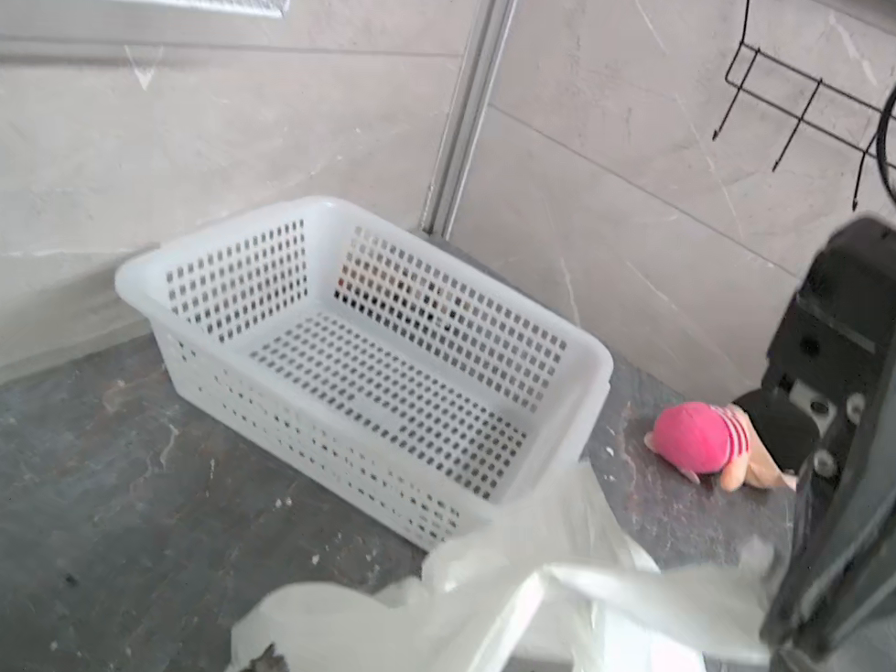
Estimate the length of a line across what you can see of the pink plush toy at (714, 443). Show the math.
Real size: about 14.2 cm
Opposite edges: (668, 408), (772, 487)
Size in pixels = sqrt((772 - 668)^2 + (487 - 408)^2) = 131 px
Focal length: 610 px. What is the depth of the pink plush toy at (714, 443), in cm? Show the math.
Distance = focal length * real size / size in pixels = 610 * 14.2 / 131 = 66.1 cm
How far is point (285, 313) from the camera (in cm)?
62.8
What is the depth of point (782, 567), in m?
0.143
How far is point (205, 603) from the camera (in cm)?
39.0
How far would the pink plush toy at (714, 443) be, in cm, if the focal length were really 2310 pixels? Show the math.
Distance = focal length * real size / size in pixels = 2310 * 14.2 / 131 = 250.4 cm
